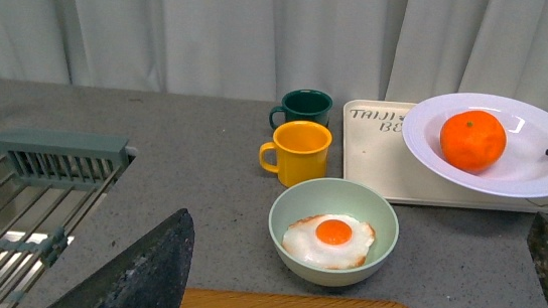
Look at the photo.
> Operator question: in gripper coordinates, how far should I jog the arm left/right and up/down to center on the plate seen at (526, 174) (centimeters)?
23.8 cm right, then 19.9 cm down.
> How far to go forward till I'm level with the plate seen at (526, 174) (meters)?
0.324 m.
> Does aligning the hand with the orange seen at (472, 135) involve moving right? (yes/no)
Yes.
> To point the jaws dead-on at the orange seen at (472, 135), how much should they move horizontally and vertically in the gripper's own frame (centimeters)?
17.6 cm right, then 16.1 cm down.
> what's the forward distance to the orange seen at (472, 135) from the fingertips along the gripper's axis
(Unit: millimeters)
353 mm.
